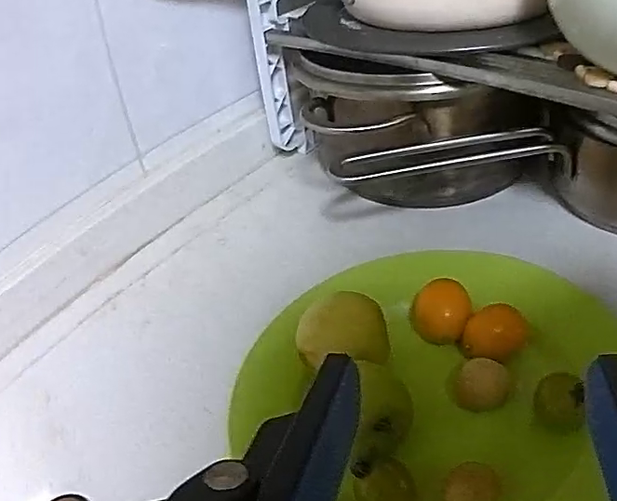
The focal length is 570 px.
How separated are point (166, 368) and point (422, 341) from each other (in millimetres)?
163

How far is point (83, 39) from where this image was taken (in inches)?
14.78

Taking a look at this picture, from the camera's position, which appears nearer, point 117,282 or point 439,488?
point 439,488

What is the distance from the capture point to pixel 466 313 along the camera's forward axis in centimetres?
30.8

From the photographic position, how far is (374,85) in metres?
0.365

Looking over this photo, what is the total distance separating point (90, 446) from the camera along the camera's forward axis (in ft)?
1.047

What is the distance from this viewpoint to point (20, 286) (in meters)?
0.389

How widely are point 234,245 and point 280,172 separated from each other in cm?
10.0

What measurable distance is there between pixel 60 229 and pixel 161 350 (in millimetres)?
129

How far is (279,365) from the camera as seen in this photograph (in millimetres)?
320

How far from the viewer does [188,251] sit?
0.447 metres

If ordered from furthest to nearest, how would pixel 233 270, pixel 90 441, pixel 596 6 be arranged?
1. pixel 233 270
2. pixel 90 441
3. pixel 596 6

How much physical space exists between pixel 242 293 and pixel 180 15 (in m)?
0.221

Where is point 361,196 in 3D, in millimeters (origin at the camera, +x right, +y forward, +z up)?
(42, 459, 43)

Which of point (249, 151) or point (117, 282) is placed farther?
point (249, 151)

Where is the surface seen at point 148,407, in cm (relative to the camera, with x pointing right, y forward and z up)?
(-10.2, 33.5, -9.4)

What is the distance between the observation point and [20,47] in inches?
13.52

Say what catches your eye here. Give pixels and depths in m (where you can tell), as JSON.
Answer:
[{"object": "green plate", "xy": [573, 336], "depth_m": 0.293}, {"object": "pot rack", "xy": [534, 93]}]
